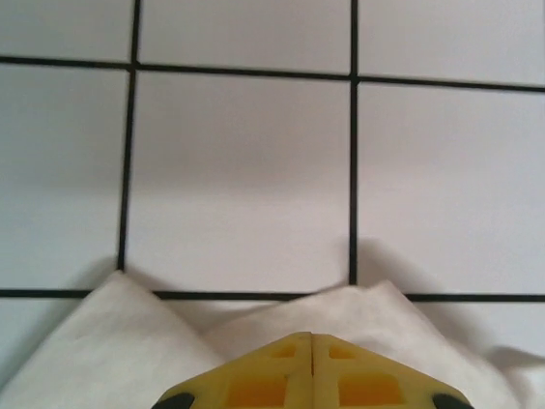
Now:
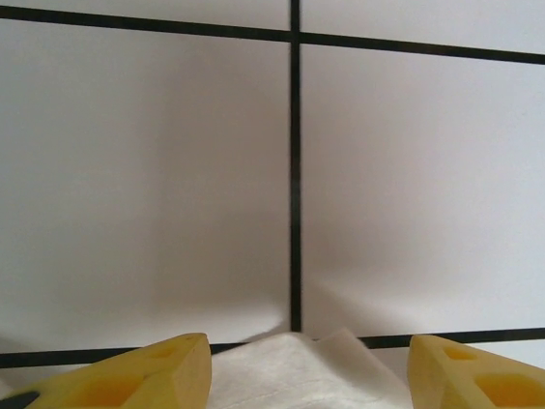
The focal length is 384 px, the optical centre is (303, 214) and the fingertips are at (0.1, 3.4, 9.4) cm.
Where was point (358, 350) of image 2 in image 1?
[397, 298]
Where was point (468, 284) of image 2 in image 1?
[478, 259]
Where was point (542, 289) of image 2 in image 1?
[539, 265]
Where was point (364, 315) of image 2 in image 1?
[402, 273]
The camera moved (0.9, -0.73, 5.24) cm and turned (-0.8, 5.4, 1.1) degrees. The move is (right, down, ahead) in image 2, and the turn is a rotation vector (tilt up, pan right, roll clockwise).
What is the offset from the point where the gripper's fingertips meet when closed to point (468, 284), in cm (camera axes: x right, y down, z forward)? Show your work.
Same point in image 1: (478, 259)
Lens distortion: small
Corrected for the turn = (478, 259) rotated by (0.8, -5.4, -1.1) degrees = (436, 249)
Disparity in y = 249 - 284 = -35 px
Pixels from centre = 249 - 214 = 35 px
Depth = (focal length * move down - pixels from centre * move ahead) / disparity = (384 * (-0.73) - 35 * 5.24) / (-35) = (-280.32 - 183.4) / (-35) = -463.72 / (-35) = 13.2 cm
Right of the camera = (x - centre x) * depth / focal length = (468 - 303) * 13.2 / 384 = 5.7 cm
Down from the camera = (y - centre y) * depth / focal length = (284 - 214) * 13.2 / 384 = 2.4 cm
From the fingertips = (right, down, depth) - fingertips = (5.7, 2.4, 13.2) - (0.1, 3.4, 9.4) = (5.6, -1.0, 3.8) cm
Would the fingertips close on that exact spot? no
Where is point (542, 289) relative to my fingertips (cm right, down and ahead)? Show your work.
Same point in image 1: (539, 265)
Lens distortion: small
Corrected for the turn = (539, 265) rotated by (0.8, -5.4, -1.1) degrees = (492, 253)
Disparity in x = 492 - 542 = -50 px
Pixels from centre = 492 - 303 = 189 px
Depth = (focal length * move right - pixels from centre * move ahead) / disparity = (384 * 0.9 - 189 * 5.24) / (-50) = (345.6 - 990.36) / (-50) = -644.76 / (-50) = 12.9 cm
Right of the camera = (x - centre x) * depth / focal length = (542 - 303) * 12.9 / 384 = 8.0 cm
Down from the camera = (y - centre y) * depth / focal length = (289 - 214) * 12.9 / 384 = 2.5 cm
From the fingertips = (right, down, depth) - fingertips = (8.0, 2.5, 12.9) - (0.1, 3.4, 9.4) = (7.9, -0.9, 3.5) cm
Would the fingertips close on that exact spot? no
